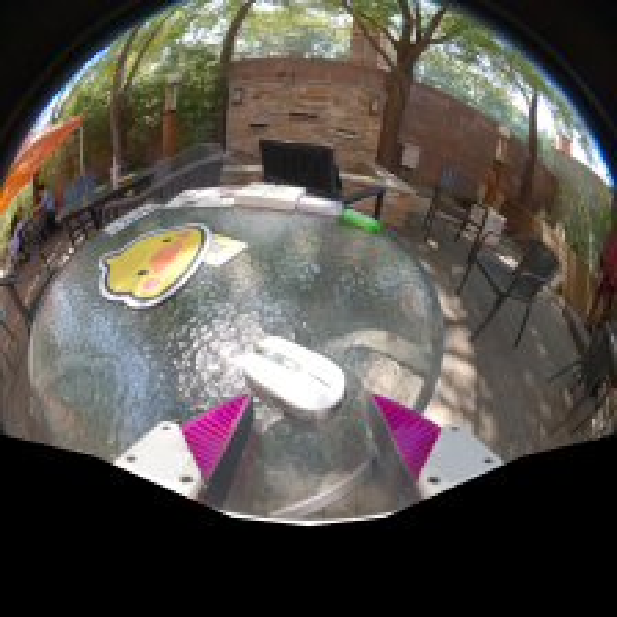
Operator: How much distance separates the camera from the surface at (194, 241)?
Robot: 15.4 in
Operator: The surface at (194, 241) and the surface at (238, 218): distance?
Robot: 4.9 in
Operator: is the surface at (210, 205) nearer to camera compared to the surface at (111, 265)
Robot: no
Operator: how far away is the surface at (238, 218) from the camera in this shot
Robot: 18.8 in
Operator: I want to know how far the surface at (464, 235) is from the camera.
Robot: 108.9 in
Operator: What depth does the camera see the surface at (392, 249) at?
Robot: 17.6 in
